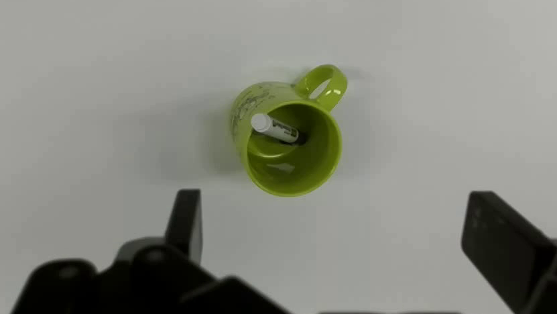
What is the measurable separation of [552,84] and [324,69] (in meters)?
0.28

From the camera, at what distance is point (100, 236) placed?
0.50m

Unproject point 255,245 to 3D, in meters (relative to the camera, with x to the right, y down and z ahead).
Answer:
(-0.026, 0.098, 0.545)

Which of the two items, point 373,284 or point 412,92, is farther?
point 373,284

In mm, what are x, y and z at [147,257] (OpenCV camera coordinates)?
(-30, 23, 113)

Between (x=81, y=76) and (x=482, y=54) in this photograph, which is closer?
(x=81, y=76)

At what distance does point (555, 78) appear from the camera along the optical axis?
56.0 centimetres

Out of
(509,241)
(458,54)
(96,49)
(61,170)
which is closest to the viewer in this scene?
(509,241)

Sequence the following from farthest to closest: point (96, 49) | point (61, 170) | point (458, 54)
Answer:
point (458, 54) > point (61, 170) > point (96, 49)

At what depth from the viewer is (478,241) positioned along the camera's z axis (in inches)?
6.21

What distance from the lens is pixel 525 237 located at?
13.2 cm

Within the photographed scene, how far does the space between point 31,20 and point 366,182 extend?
37.2 centimetres

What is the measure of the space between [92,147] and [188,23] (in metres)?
0.15

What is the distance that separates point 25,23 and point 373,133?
0.36 meters

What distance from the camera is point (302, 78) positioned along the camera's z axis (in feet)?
1.62

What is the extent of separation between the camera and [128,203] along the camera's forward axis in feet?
1.62

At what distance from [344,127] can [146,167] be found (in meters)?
0.21

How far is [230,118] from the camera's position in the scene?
1.559 feet

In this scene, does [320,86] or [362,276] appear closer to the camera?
[320,86]

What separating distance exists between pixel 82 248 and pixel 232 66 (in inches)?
9.61

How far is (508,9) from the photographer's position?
520mm

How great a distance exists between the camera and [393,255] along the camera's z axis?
23.26 inches

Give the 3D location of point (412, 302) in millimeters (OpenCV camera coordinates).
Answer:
(164, 179, 622)
